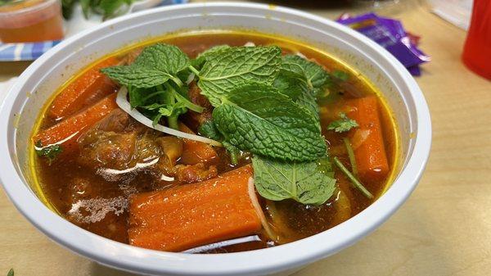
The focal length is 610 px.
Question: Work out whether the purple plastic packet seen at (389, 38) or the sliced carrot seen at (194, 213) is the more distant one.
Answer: purple plastic packet

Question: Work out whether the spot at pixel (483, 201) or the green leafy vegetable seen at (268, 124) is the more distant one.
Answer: spot at pixel (483, 201)

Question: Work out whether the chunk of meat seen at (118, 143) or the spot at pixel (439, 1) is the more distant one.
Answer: spot at pixel (439, 1)

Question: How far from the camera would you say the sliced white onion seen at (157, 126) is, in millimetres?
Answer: 275

